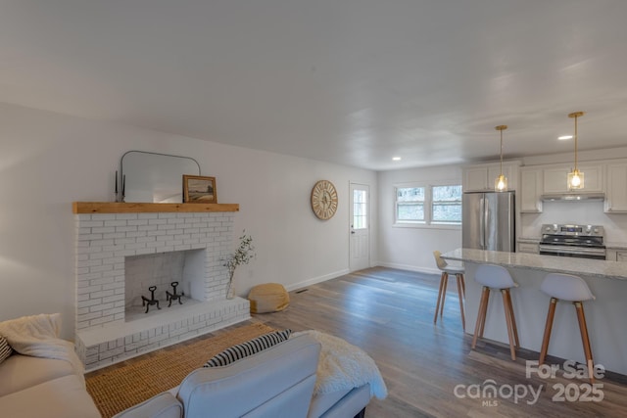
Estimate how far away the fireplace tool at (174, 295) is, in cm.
384.2
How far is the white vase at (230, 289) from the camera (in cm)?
416.4
